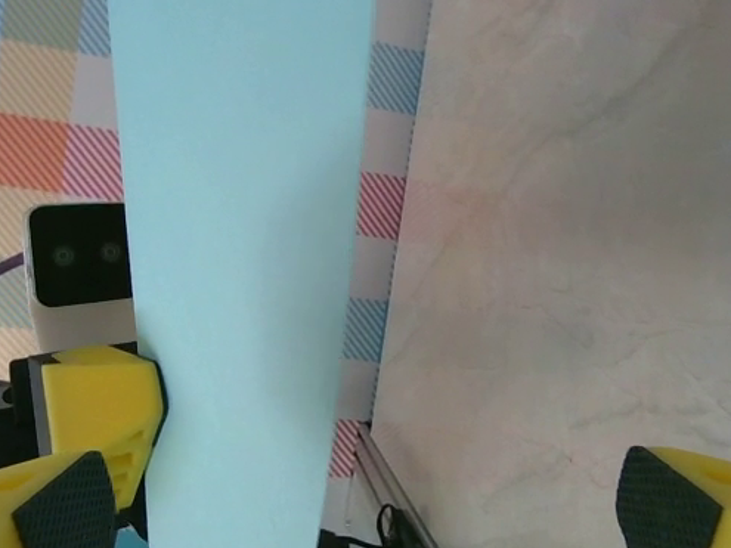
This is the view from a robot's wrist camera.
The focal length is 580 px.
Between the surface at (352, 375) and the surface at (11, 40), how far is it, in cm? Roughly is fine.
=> approx 61 cm
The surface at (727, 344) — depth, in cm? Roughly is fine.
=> The depth is 25 cm.
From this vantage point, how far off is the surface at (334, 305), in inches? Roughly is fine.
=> Maybe 4 in.
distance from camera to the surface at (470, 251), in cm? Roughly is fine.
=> Its depth is about 53 cm.
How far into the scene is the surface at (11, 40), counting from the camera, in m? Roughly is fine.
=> The surface at (11, 40) sits about 0.68 m away.
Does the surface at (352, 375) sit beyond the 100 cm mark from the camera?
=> no
